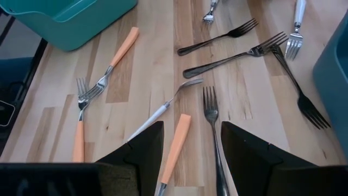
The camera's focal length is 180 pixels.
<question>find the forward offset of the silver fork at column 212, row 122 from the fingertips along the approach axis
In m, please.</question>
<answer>about 0.166 m</answer>
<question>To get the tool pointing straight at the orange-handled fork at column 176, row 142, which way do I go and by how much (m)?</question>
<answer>left: 0.011 m and down: 0.107 m</answer>
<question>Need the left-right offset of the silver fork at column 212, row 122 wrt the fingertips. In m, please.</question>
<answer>right: 0.048 m</answer>
